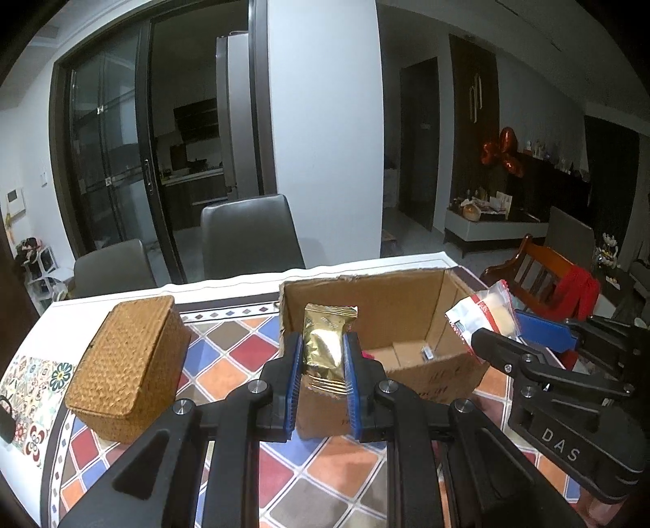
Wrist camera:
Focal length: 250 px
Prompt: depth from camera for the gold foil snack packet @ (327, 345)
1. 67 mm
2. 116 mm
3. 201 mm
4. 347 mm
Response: 2

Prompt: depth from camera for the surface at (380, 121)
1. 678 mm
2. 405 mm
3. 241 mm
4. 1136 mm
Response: 4

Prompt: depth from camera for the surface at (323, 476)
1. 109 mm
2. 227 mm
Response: 2

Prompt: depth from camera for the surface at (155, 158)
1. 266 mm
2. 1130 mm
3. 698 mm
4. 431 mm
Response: 2

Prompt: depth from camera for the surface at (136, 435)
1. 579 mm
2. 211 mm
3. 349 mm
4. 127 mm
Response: 2

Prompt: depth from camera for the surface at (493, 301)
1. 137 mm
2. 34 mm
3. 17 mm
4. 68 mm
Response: 1

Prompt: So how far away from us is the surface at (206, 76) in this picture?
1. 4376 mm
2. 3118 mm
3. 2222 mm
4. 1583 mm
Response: 3

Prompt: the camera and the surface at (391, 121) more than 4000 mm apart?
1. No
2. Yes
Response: 1

